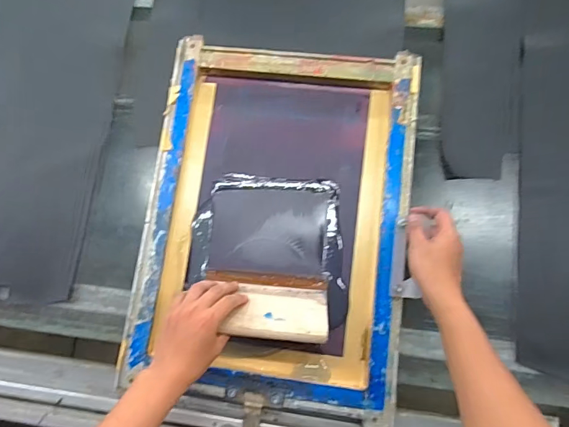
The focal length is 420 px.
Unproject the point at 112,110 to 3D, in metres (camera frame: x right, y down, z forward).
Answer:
(-0.297, -0.178, 0.702)

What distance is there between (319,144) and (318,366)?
346 mm

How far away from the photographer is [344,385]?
60.4 centimetres

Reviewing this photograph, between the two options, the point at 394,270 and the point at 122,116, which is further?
the point at 122,116

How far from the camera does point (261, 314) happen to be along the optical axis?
560 mm

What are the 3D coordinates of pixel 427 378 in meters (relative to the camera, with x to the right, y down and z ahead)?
(0.203, 0.238, 0.610)

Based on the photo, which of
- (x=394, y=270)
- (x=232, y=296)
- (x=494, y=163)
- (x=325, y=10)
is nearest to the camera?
(x=232, y=296)

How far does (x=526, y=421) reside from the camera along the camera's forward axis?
1.274 ft

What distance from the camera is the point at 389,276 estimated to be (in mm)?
613

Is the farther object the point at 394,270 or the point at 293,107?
the point at 293,107

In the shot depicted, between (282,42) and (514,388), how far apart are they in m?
0.622

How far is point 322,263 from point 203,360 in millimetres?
239

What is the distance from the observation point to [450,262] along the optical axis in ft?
1.742

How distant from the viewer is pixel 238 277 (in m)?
0.641

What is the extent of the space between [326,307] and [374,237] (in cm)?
13.8

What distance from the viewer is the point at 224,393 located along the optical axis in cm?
57.7

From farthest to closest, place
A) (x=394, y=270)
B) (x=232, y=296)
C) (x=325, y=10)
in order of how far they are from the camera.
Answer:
(x=325, y=10), (x=394, y=270), (x=232, y=296)

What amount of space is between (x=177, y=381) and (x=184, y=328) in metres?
0.061

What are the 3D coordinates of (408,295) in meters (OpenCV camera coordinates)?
(0.170, 0.114, 0.590)

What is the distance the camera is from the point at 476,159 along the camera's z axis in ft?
2.221

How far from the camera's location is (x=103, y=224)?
665 millimetres

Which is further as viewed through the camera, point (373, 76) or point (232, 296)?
point (373, 76)

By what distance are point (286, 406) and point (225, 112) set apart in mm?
468
